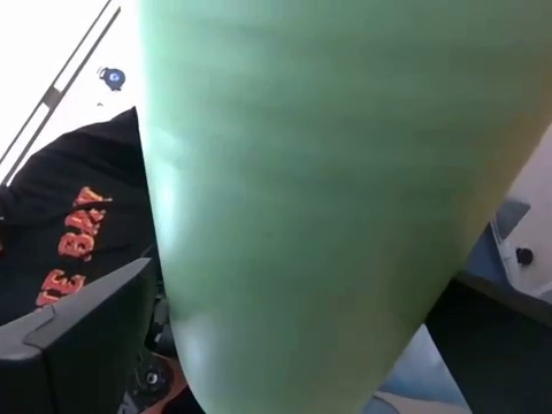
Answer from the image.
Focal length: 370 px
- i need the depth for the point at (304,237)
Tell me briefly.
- Maybe 6.7 cm.
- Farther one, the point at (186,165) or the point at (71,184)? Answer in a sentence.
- The point at (71,184) is deeper.
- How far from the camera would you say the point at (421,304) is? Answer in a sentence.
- That's 8.3 cm.
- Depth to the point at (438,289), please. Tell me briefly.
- Roughly 8.4 cm from the viewpoint.
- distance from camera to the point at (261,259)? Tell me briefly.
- 7.2 cm from the camera.
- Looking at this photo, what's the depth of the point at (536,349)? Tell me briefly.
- Close to 6.9 cm.
